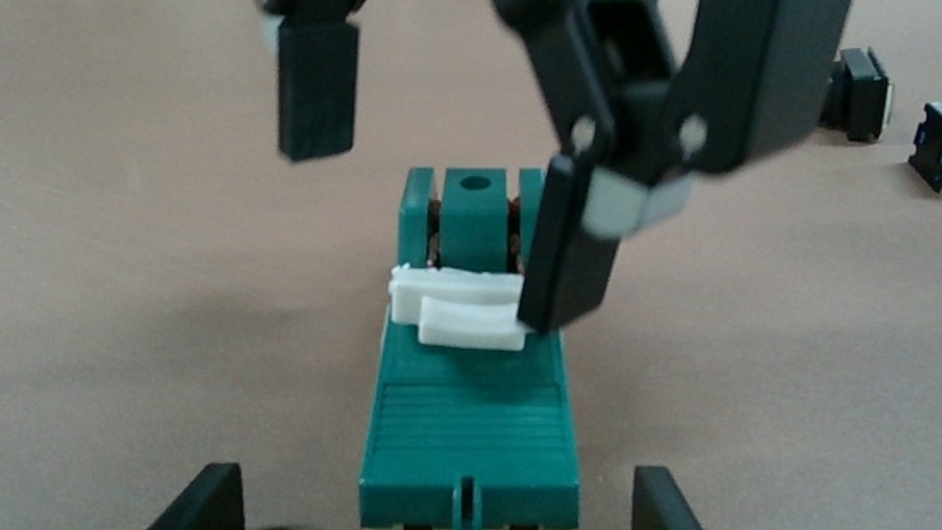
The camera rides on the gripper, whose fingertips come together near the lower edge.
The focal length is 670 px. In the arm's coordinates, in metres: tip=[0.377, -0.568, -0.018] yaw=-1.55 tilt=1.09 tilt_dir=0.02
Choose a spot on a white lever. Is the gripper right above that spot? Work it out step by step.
White lever: at (460, 308)
Going straight down, the gripper lands at: (439, 505)
Gap right in the picture ≈ 0.006 m
Gap up in the picture ≈ 0.012 m
Picture right, in the arm's axes = (cos(yaw), sin(yaw)) = (cos(-1.55), sin(-1.55)) = (0.021, -1.000)
Picture up, in the arm's axes = (-sin(yaw), cos(yaw)) = (1.000, 0.021)
Move = gap right × picture right + gap up × picture up = 0.006 × (0.021, -1.000) + 0.012 × (1.000, 0.021) = (0.012, -0.006) m
Goal = tip + move = (0.377, -0.568) + (0.012, -0.006) = (0.389, -0.574) m
Distance to move = √(0.012² + (-0.006)²) = 0.013 m
Lined up (within 0.02 m)? 0.013 < 0.02, so yes
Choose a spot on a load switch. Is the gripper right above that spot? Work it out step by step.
Load switch: at (472, 421)
Going straight down, the gripper lands at: (439, 505)
Gap right in the picture ≈ 0.009 m
Gap up in the picture ≈ -0.008 m (as if seen from straight overhead; perspective puts the point's pixel above the landing spot)
Picture right, in the arm's axes = (cos(yaw), sin(yaw)) = (cos(-1.55), sin(-1.55)) = (0.021, -1.000)
Picture up, in the arm's axes = (-sin(yaw), cos(yaw)) = (1.000, 0.021)
Move = gap right × picture right + gap up × picture up = 0.009 × (0.021, -1.000) + (-0.008) × (1.000, 0.021) = (-0.008, -0.009) m
Goal = tip + move = (0.377, -0.568) + (-0.008, -0.009) = (0.369, -0.577) m
Distance to move = √((-0.008)² + (-0.009)²) = 0.012 m
Lined up (within 0.02 m)? 0.012 < 0.02, so yes
